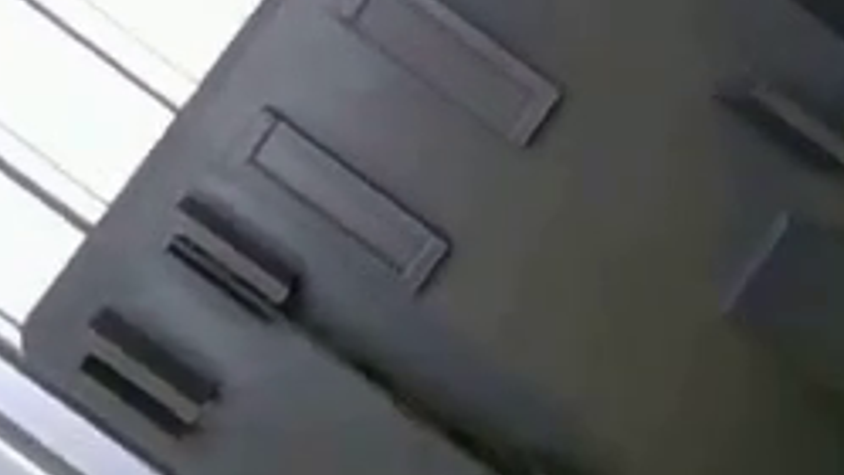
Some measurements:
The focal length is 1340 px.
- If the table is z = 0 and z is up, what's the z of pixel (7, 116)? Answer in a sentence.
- Relative to the table, the height of pixel (7, 116) is 0.0 centimetres.
